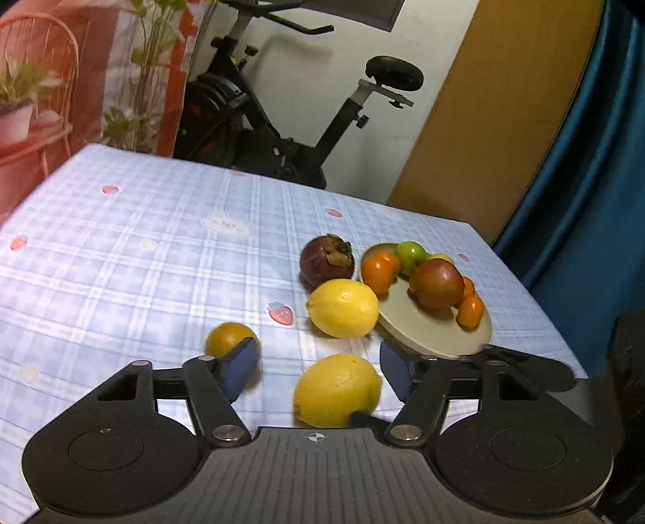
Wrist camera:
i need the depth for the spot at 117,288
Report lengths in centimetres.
The spot at 117,288 sits about 23.7 cm away.
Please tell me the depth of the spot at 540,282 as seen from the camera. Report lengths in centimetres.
Maybe 60.4 cm.
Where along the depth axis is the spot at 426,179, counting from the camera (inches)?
Close to 28.1 in.
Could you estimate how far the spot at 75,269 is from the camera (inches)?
Approximately 9.0 in.
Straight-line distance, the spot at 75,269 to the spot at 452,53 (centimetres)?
I get 147.2 cm.
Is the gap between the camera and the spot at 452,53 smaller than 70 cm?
Nope
